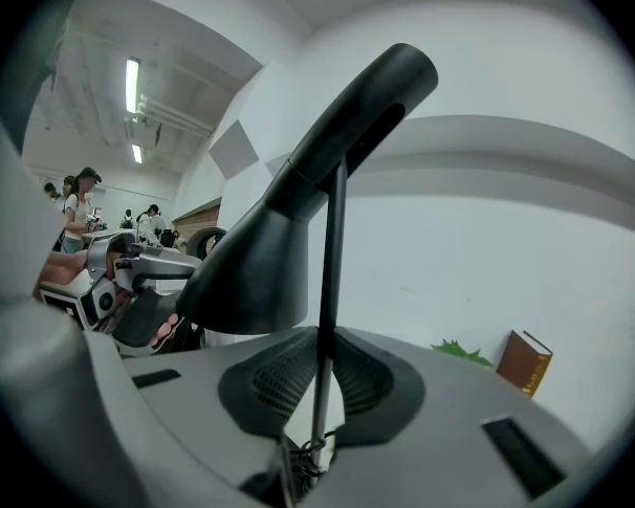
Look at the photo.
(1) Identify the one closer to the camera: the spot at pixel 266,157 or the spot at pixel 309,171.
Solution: the spot at pixel 309,171
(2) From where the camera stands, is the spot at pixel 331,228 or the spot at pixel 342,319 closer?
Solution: the spot at pixel 331,228
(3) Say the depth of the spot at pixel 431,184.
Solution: about 0.386 meters
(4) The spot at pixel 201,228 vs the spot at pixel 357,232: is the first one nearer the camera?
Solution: no
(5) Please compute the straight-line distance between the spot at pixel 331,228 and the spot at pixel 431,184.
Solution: about 0.473 meters
